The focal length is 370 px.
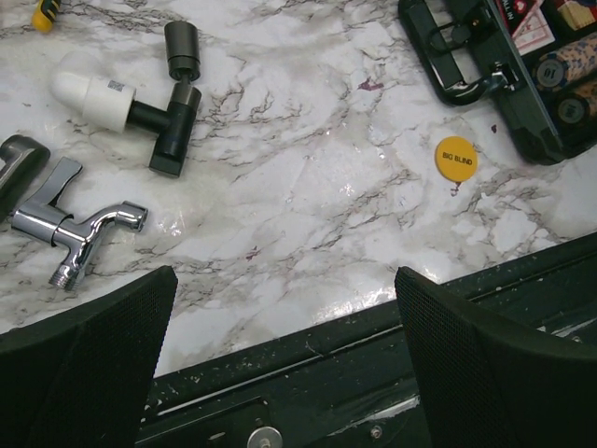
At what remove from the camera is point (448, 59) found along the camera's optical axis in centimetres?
36.4

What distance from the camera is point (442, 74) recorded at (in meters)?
0.364

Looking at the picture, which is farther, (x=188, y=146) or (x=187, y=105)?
(x=188, y=146)

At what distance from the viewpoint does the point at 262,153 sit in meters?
0.332

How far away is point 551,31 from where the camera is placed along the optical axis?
393 millimetres

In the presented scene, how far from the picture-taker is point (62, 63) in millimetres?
272

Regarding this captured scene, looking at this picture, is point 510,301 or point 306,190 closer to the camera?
point 306,190

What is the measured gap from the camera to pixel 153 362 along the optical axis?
0.416 feet

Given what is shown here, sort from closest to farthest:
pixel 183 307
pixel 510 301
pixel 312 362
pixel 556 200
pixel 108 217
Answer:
pixel 108 217 → pixel 183 307 → pixel 312 362 → pixel 510 301 → pixel 556 200

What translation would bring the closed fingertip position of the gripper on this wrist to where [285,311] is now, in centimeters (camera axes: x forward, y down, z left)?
(17.3, 5.4, 0.7)

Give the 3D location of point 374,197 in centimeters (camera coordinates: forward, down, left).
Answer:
(35.2, -3.0, -7.0)

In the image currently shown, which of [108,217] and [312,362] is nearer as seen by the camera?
[108,217]

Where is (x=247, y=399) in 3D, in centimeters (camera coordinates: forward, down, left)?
(30.4, 14.2, 4.5)

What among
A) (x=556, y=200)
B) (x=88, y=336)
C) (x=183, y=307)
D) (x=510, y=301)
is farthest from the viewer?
(x=556, y=200)

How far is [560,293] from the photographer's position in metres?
0.391

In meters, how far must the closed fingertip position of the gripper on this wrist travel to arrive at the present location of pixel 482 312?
0.076

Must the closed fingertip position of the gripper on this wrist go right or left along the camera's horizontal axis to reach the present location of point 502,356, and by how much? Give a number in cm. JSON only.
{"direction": "right", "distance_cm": 4.6}

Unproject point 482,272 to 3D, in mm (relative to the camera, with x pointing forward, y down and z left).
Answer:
(373, 45, -186)

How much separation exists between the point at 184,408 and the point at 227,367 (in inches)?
1.81

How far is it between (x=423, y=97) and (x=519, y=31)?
12.0cm

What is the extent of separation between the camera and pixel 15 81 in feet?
0.956

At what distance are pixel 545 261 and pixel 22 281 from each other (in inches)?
19.35

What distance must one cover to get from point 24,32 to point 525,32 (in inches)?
18.66

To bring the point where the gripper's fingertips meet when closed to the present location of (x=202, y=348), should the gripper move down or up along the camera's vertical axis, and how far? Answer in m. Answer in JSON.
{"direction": "down", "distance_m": 0.081}

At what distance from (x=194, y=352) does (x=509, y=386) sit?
275 millimetres

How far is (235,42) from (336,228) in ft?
0.642

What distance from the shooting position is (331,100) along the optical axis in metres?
0.353
